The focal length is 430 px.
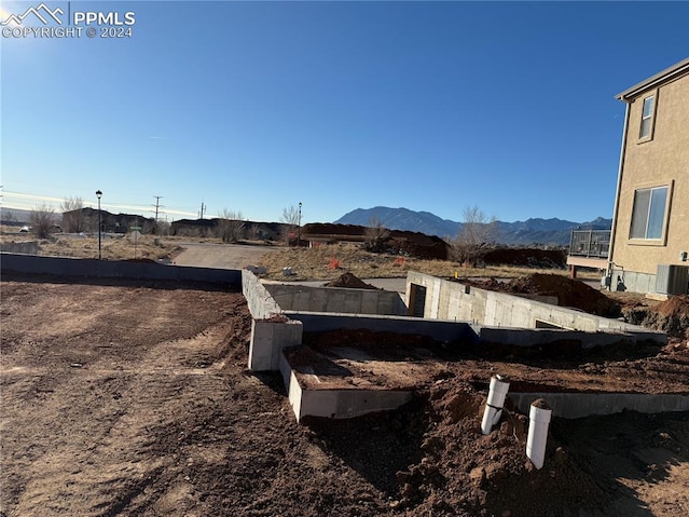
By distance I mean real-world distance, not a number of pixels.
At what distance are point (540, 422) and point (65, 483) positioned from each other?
12.2ft

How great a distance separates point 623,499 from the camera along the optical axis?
134 inches

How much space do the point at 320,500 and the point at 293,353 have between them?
2394 millimetres

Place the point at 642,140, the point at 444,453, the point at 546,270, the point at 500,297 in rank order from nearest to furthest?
the point at 444,453 < the point at 500,297 < the point at 642,140 < the point at 546,270

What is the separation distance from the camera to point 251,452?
3.73 metres

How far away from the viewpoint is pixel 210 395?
15.8 feet

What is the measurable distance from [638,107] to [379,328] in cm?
1335

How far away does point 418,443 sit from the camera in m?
3.94

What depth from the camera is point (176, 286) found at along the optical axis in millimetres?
12912

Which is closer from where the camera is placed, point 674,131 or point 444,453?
point 444,453

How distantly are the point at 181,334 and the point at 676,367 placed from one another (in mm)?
7722

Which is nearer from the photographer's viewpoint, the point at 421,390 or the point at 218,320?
the point at 421,390

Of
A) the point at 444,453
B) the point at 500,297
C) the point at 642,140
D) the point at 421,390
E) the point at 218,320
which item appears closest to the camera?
the point at 444,453

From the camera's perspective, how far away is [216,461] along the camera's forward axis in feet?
11.7

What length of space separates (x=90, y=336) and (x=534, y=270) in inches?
1435

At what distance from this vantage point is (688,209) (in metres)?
11.9

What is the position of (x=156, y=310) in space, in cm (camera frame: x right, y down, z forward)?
(-415, 115, 940)

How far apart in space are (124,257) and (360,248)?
1990 centimetres

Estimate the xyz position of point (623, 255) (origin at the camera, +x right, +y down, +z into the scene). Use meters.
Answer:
(9.60, -0.11, 14.61)

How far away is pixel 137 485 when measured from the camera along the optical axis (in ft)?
10.5

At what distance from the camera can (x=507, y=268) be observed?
35.2 metres

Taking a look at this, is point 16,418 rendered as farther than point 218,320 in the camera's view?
No

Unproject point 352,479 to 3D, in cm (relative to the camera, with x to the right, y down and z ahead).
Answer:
(6, 182, 350)
